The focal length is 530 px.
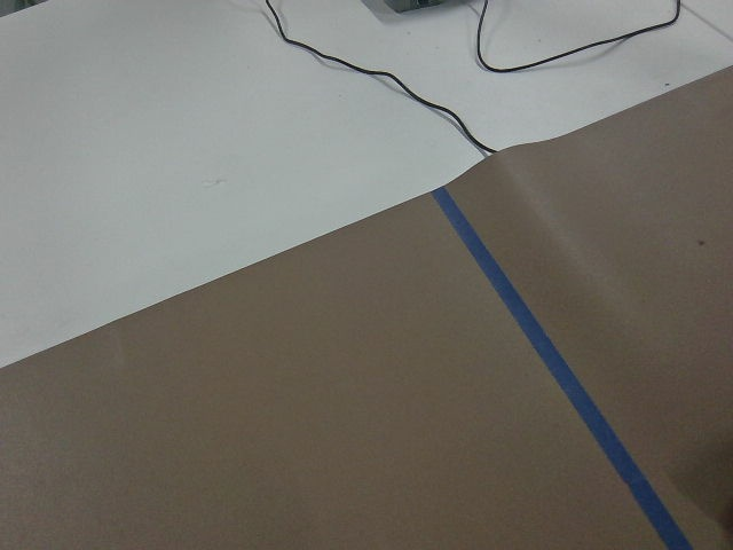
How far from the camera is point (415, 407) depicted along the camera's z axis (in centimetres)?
29.4

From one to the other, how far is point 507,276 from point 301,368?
0.450 ft

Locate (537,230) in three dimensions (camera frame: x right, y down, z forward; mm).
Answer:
(110, -30, 343)

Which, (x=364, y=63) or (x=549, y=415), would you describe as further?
(x=364, y=63)

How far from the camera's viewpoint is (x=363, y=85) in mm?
601

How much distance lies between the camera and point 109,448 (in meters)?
0.305

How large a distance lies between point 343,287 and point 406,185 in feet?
0.674

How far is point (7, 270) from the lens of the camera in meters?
0.518

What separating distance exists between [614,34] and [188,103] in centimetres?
49.1

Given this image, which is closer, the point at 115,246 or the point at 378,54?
the point at 115,246

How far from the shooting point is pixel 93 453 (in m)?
0.305

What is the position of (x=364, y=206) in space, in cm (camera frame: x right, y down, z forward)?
(-0.2, -6.8, 50.6)

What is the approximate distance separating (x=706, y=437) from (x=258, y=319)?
255mm

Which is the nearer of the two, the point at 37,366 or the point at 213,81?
the point at 37,366

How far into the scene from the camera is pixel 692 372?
0.284 meters

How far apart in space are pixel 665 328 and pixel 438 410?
137 mm

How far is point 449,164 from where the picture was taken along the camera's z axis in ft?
1.715

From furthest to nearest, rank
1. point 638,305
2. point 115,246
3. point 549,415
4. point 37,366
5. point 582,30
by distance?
point 582,30
point 115,246
point 37,366
point 638,305
point 549,415

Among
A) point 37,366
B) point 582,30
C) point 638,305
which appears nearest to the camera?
point 638,305

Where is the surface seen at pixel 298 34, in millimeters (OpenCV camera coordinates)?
(-86, -306, 669)

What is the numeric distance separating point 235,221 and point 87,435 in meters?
0.254

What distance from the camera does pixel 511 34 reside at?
0.617 m

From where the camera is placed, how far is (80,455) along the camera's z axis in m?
0.305
